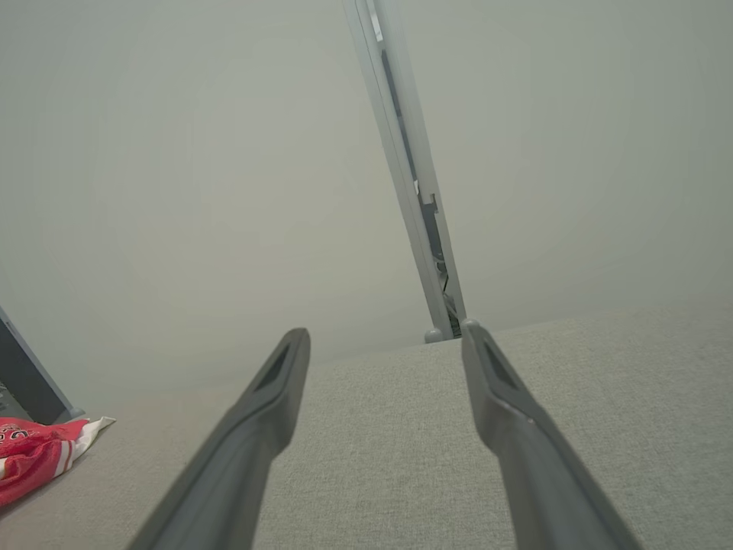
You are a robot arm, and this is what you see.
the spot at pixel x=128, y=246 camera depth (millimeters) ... 782
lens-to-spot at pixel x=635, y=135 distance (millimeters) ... 585
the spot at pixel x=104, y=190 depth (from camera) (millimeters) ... 740
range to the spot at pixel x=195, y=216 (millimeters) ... 740
